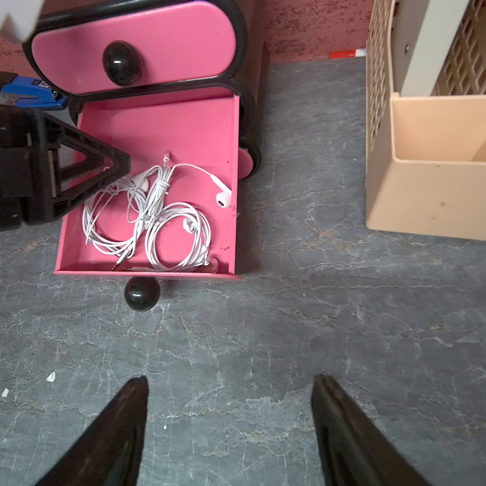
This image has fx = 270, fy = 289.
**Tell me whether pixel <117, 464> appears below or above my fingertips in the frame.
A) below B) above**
A)

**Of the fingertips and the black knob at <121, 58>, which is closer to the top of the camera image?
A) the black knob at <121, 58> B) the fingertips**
A)

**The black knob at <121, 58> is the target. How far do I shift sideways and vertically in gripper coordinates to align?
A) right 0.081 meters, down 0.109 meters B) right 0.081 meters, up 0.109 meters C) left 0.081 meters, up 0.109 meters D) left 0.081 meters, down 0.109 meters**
C)

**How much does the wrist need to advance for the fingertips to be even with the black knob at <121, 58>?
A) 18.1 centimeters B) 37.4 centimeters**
A)

